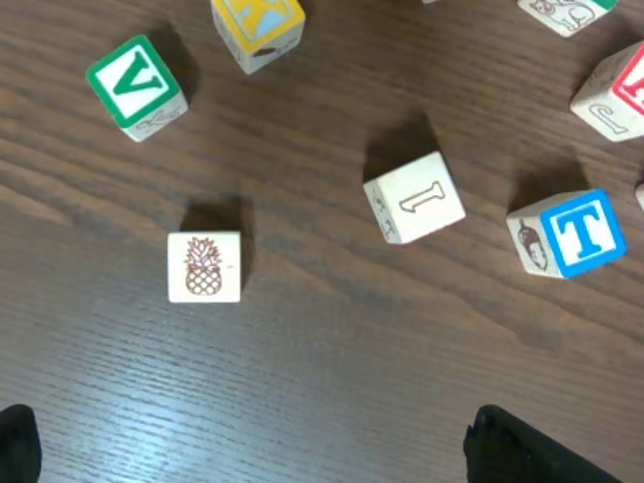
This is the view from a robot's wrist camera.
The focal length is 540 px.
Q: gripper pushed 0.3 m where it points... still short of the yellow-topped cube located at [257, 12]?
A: no
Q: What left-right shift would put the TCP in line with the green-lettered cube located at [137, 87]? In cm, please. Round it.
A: Maybe 5 cm to the left.
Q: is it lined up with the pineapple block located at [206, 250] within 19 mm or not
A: no
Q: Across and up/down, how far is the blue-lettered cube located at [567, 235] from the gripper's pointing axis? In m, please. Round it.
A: It's 0.13 m to the right and 0.02 m down.
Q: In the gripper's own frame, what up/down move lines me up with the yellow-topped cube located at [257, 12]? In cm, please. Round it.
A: Shift 6 cm up.
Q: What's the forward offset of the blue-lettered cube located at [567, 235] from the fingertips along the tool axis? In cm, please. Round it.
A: About 13 cm.
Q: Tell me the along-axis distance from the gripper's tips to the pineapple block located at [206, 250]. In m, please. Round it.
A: About 0.13 m along the axis.
